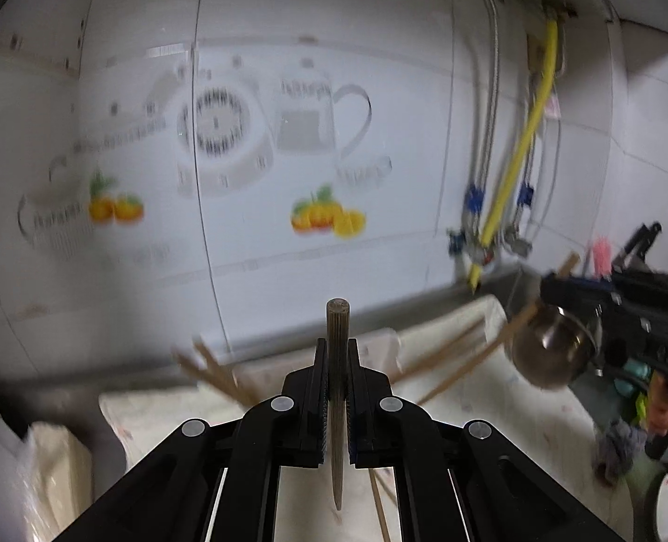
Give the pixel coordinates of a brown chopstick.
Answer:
[337, 328]

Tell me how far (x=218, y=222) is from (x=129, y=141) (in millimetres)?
132

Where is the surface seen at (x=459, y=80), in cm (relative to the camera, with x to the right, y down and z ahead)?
(18.0, -27.6, 32.0)

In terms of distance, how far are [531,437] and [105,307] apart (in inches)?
24.70

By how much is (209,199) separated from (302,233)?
4.58 inches

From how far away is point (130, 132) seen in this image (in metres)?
0.200

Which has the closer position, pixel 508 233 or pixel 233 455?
pixel 233 455

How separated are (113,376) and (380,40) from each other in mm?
537

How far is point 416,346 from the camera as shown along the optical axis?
476mm

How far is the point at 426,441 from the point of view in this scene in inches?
2.44

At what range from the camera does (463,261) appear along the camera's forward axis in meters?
0.500

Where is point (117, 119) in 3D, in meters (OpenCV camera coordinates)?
(-0.206, -0.145, 0.187)

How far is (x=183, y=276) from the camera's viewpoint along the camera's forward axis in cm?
29.4

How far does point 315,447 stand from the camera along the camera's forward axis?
6.5 centimetres

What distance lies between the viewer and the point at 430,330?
48.5 cm

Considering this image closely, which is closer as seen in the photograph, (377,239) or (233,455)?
(233,455)

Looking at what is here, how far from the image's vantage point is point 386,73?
27.9 cm

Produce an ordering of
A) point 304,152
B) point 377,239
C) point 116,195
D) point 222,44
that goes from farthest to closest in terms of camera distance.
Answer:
1. point 377,239
2. point 304,152
3. point 116,195
4. point 222,44
